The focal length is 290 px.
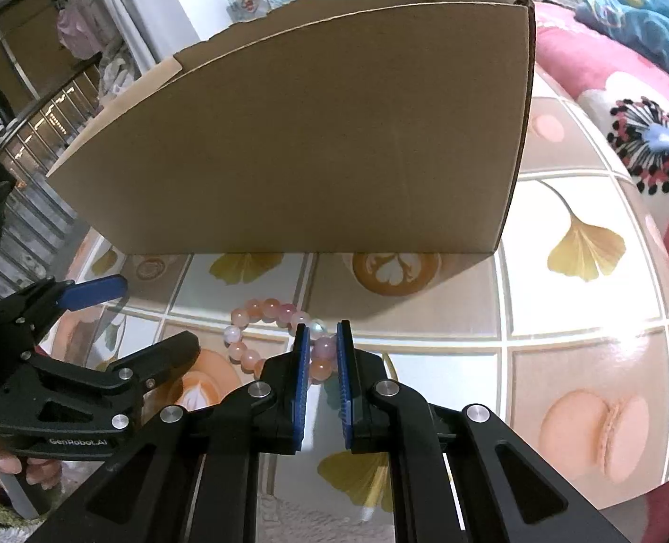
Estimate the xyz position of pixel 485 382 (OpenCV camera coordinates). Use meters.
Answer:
(0.061, 0.045, 0.100)

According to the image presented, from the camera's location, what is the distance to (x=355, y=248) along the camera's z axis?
0.147m

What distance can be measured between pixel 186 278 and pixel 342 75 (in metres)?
0.165

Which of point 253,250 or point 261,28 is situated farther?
point 261,28

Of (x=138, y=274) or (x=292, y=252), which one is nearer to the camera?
(x=292, y=252)

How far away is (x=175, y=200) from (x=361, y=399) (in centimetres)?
12.8

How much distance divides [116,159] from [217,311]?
10.2 centimetres

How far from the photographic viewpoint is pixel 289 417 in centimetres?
7.1

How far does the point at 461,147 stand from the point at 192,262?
179mm

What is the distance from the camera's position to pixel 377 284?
13.8cm

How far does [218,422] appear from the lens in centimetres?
6.3

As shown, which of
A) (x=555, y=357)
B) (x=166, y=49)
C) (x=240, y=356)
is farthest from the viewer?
(x=166, y=49)

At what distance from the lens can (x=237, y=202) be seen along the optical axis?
0.126 metres

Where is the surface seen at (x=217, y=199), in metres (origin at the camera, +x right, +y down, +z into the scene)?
(-0.055, -0.034, 0.126)

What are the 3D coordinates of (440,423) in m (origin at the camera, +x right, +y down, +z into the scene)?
(0.030, 0.043, 0.070)

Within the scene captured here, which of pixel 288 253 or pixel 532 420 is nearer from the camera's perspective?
pixel 532 420

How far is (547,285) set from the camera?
0.109 metres

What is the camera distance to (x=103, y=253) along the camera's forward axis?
0.243 meters

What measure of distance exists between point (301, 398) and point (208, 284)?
0.393 feet

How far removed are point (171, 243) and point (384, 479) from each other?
18.9cm

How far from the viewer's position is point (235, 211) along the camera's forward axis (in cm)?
13.3

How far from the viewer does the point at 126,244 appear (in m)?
0.198

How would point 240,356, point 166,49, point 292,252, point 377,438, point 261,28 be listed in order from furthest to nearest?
point 166,49 > point 261,28 > point 292,252 > point 240,356 > point 377,438
